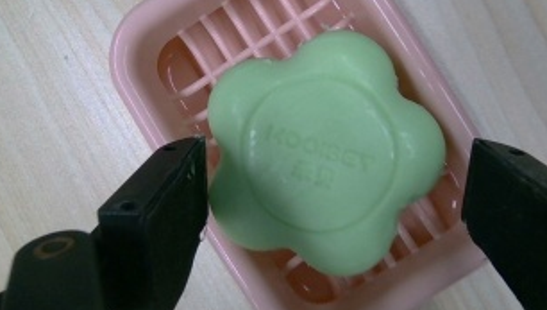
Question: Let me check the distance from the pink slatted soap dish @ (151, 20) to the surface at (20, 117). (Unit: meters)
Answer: Around 0.082 meters.

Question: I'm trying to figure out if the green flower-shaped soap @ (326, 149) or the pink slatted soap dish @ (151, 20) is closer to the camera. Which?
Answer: The green flower-shaped soap.

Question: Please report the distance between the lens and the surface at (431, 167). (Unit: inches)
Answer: Around 3.8 inches.

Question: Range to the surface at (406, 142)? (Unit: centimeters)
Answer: Around 9.4 centimeters.

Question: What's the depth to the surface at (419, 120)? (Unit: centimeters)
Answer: Around 9.6 centimeters.

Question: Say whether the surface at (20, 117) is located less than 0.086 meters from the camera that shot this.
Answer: No.

